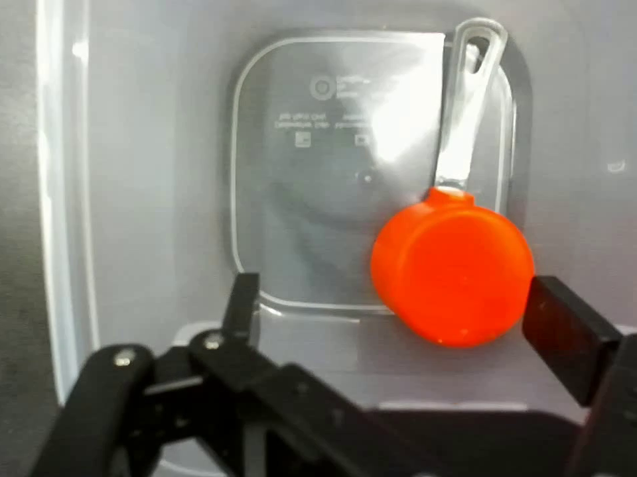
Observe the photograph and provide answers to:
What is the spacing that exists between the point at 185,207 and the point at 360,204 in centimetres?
7.4

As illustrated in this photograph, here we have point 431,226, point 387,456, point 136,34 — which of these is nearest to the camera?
point 387,456

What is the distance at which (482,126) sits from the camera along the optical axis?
0.661 feet

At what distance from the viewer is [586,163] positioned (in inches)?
8.09

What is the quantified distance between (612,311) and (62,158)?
0.240m

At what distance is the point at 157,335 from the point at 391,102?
5.52 inches

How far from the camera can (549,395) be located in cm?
21.9

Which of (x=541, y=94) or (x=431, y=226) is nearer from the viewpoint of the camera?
(x=431, y=226)

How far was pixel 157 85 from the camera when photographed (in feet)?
0.643

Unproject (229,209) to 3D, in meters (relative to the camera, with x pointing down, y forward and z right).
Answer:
(-0.012, 0.204, -0.037)

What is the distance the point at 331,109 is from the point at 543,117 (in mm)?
87

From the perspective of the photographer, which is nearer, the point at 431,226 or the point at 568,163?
the point at 431,226

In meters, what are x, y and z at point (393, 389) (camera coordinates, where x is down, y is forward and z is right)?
(0.067, 0.217, 0.033)

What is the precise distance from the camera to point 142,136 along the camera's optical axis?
19.8 cm

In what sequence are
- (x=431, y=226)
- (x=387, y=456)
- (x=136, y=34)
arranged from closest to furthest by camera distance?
(x=387, y=456) < (x=431, y=226) < (x=136, y=34)

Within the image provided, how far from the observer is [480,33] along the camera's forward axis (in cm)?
19.8

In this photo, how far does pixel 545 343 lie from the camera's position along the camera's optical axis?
14.9 cm

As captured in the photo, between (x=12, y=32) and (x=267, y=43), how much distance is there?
0.102 meters

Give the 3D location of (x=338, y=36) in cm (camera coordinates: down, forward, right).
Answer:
(-8.1, 19.6, 0.8)

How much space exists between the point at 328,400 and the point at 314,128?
0.136 metres

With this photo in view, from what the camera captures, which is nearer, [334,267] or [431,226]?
[431,226]

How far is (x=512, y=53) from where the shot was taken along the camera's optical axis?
0.199 m

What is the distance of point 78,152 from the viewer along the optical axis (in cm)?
19.7
